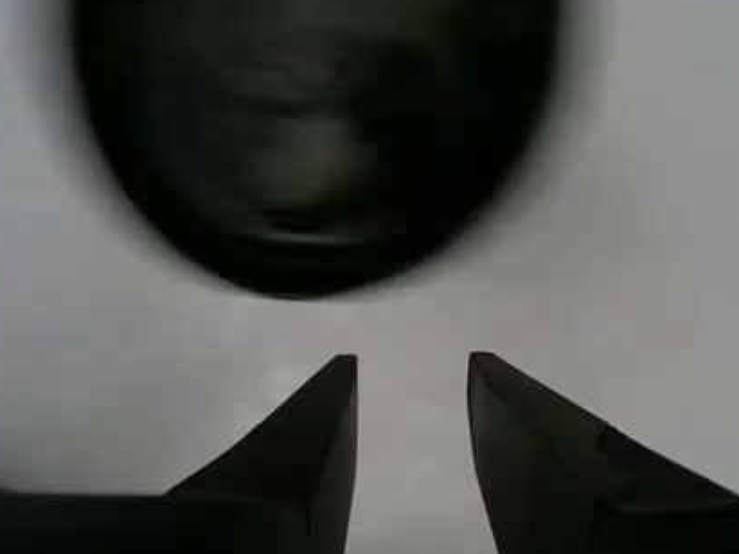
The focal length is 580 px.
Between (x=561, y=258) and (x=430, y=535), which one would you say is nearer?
(x=561, y=258)

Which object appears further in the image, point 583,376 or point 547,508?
point 583,376

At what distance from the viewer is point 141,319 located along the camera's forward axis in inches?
9.28

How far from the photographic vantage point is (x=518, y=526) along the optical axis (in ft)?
0.262

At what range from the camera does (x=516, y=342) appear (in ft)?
0.710

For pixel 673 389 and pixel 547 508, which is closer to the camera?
pixel 547 508

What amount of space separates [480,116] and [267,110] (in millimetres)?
75

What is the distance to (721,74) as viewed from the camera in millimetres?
189

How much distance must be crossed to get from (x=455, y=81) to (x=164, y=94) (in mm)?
105

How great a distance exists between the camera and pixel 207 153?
0.210m

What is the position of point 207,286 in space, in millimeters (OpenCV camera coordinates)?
(-64, 4, 229)

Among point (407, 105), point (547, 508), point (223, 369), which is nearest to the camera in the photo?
point (547, 508)

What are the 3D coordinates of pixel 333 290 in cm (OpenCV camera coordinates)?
(-1.4, 0.5, 22.1)

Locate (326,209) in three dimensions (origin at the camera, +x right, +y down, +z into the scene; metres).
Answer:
(-0.016, -0.024, 0.208)

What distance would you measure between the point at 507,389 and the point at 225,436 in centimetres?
18.1

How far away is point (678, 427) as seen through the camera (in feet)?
0.706

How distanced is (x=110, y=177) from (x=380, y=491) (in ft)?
0.542

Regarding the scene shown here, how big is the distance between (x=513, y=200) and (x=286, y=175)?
0.264ft

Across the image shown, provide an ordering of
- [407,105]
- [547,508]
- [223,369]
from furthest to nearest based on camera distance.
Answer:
1. [223,369]
2. [407,105]
3. [547,508]

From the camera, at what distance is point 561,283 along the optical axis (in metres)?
0.210

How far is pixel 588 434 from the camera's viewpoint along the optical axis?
73 millimetres

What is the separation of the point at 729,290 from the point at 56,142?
0.255 m

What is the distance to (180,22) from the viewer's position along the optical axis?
0.678 feet
